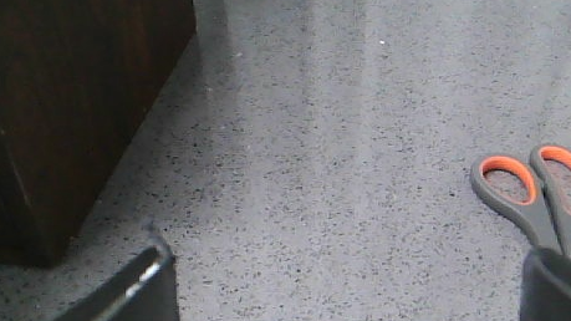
Q: Distance, please: fingertips to the scissors.
A: 10.2 inches.
